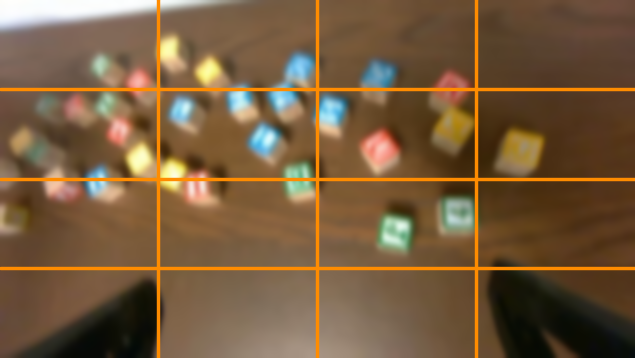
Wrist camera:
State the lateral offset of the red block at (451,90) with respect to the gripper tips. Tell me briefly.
Something like 6 inches to the right.
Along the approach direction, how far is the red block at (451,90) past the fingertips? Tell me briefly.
I'd say 10 inches.
